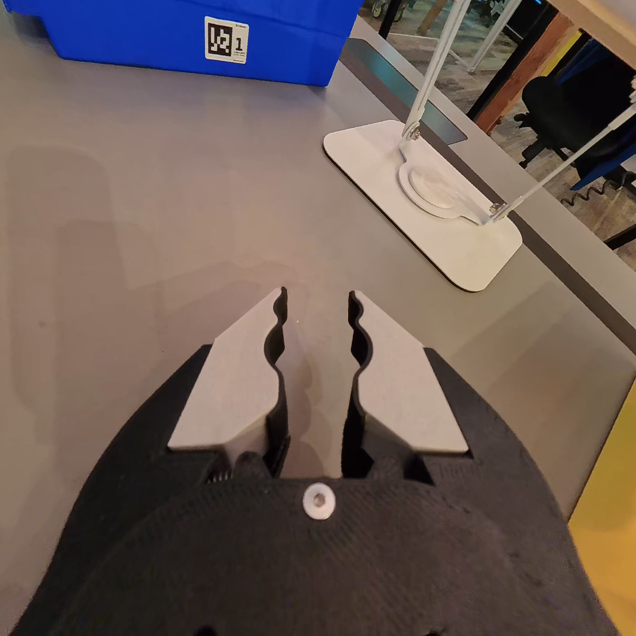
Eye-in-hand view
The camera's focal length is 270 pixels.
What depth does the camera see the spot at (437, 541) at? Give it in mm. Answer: From where the picture was taken, the spot at (437, 541) is about 45 mm away.
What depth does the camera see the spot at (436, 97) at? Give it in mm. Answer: From where the picture was taken, the spot at (436, 97) is about 447 mm away.
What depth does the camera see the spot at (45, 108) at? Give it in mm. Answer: From where the picture was taken, the spot at (45, 108) is about 189 mm away.
